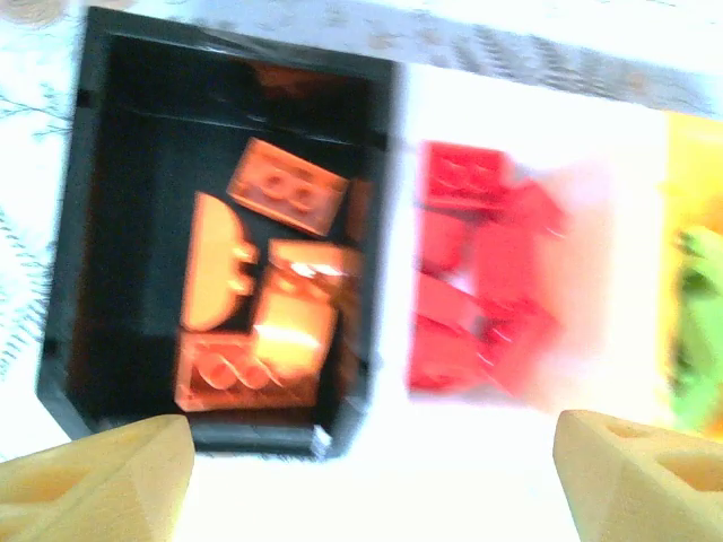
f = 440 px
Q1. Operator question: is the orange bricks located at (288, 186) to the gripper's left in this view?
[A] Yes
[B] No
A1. [A]

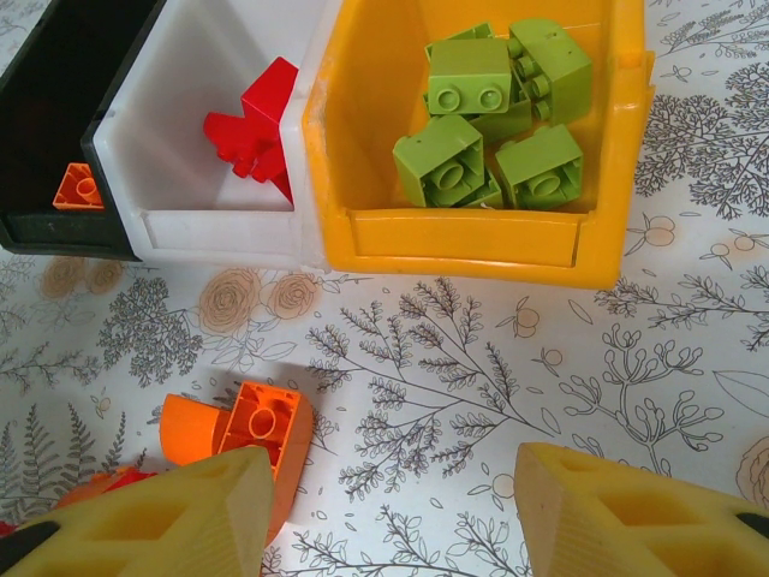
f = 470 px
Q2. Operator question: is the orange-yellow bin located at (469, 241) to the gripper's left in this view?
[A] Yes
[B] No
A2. [B]

